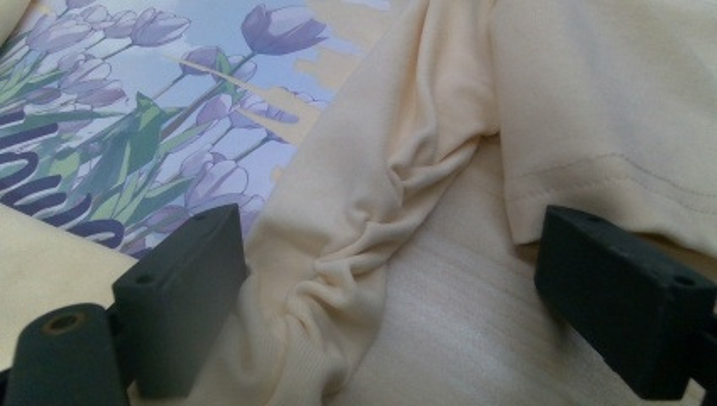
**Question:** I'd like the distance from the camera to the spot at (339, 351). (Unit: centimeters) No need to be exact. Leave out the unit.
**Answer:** 9

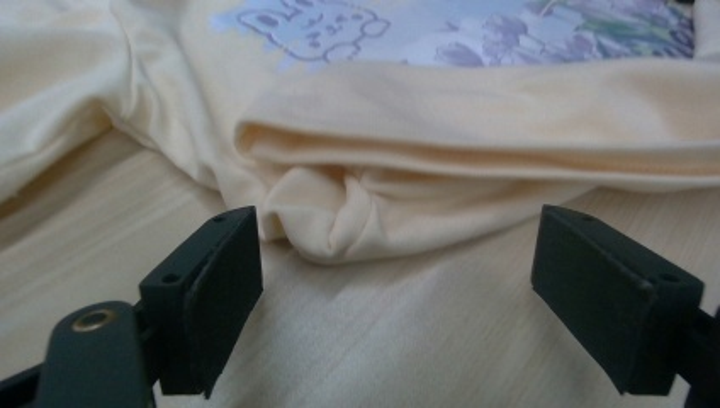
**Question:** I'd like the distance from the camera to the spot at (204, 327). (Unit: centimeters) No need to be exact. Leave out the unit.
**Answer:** 7

